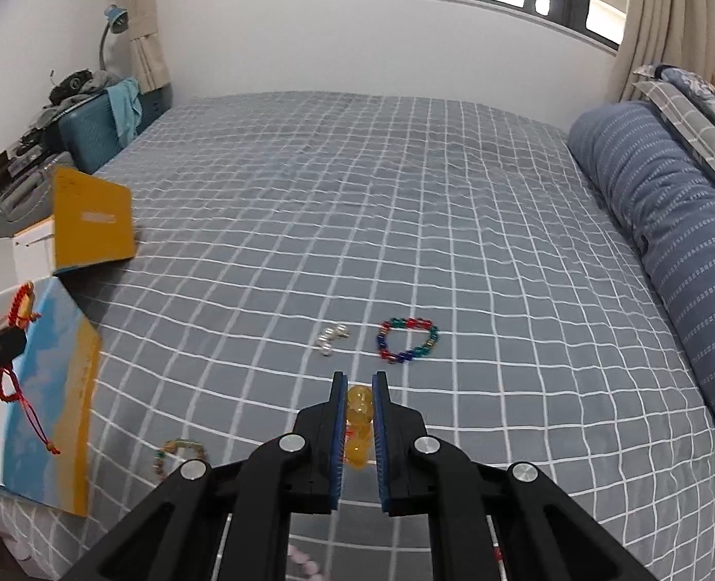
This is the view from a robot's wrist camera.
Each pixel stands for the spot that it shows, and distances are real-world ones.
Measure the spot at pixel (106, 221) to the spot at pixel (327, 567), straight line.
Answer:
~490 mm
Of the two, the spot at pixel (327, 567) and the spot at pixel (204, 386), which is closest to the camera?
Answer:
the spot at pixel (327, 567)
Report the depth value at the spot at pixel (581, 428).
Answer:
~244 mm
